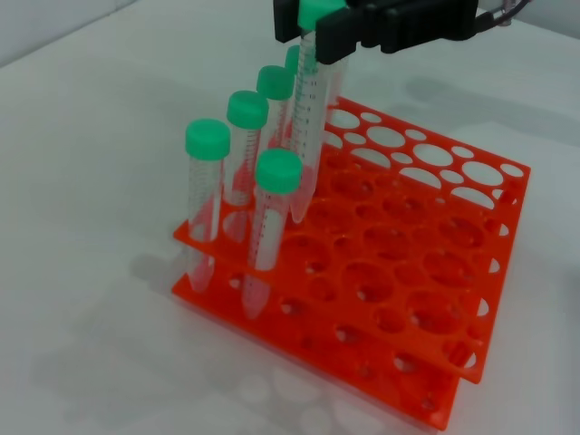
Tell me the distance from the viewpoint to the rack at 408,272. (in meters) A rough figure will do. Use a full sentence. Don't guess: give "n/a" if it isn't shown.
From where the picture was taken, the rack at 408,272 is about 0.30 m away.
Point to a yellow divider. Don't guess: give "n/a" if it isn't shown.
n/a
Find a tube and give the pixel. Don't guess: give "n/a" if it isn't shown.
306,119
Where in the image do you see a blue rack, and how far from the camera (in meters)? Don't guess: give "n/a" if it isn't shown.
n/a
